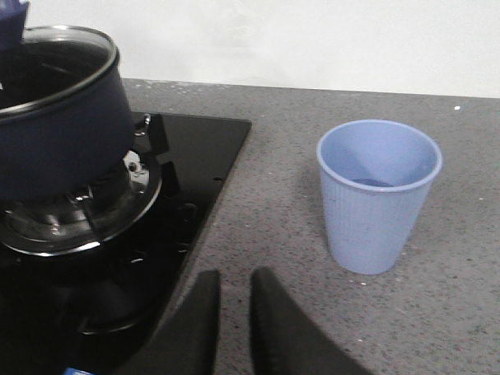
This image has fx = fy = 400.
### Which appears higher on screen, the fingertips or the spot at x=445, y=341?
the fingertips

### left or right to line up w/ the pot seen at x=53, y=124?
left

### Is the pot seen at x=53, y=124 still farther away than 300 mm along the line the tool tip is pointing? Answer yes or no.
no

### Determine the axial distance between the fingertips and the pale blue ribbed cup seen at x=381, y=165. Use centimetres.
roughly 21.2 cm

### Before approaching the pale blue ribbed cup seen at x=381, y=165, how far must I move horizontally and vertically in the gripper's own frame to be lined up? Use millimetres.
right 113 mm, then down 25 mm

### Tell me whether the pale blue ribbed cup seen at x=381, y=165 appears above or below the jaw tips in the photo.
above

